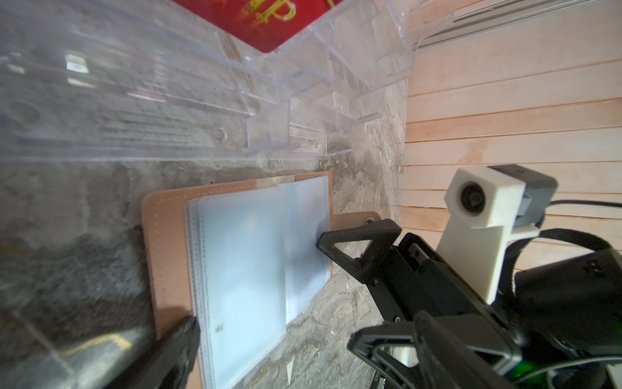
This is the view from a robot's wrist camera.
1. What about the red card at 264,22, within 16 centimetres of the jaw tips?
Yes
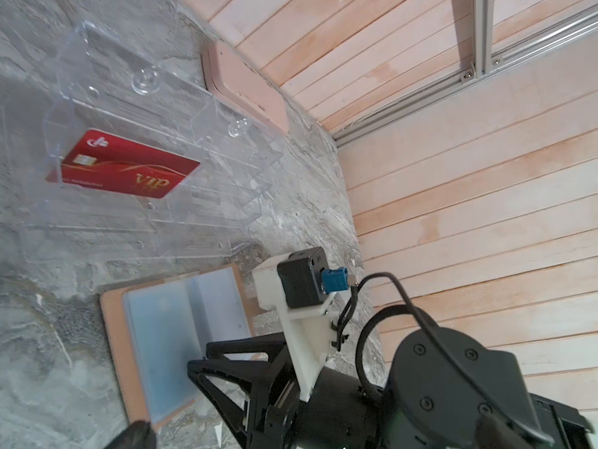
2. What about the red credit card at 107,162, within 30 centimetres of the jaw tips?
Yes
